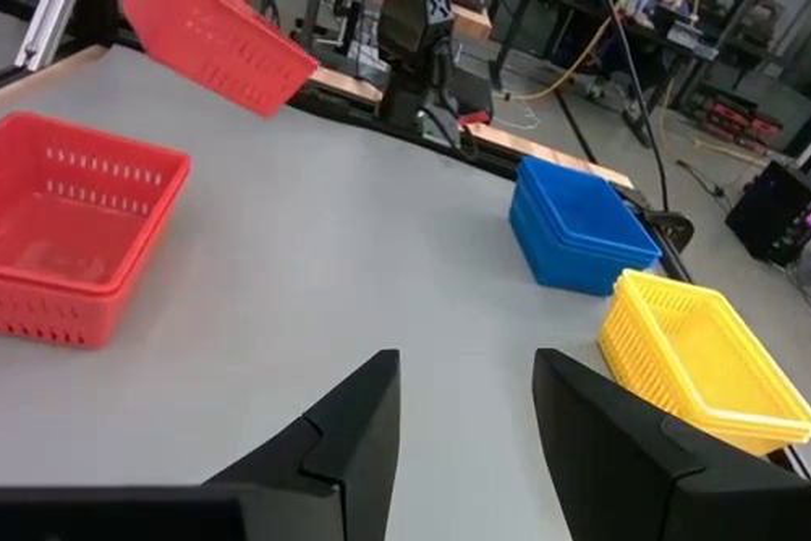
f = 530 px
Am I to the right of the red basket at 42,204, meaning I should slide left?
yes
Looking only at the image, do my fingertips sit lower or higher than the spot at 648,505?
In the image, the fingertips appear higher than the spot at 648,505.
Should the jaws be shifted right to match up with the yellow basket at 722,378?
yes
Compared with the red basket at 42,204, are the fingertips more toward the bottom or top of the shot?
The fingertips are nearer the bottom of the shot than the red basket at 42,204.
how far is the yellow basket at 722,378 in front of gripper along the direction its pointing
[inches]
Only counting the approach direction, the yellow basket at 722,378 is forward of the fingertip plane by 11.8 inches.
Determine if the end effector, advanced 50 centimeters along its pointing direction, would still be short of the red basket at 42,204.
no
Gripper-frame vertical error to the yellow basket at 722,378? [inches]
In the gripper's own frame, the vertical correction needed to align with the yellow basket at 722,378 is 6.9 inches down.
